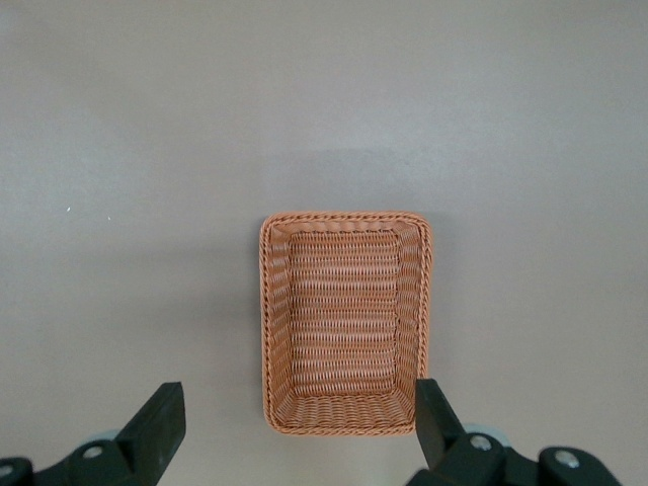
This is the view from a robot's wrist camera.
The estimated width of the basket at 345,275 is 0.238 m.
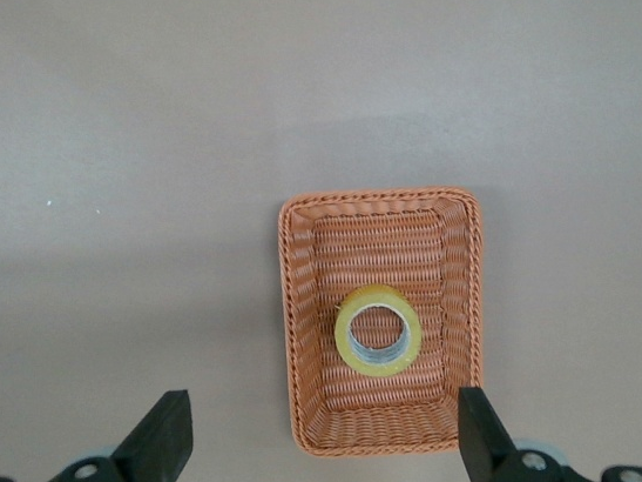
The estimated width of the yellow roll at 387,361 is 0.107 m.
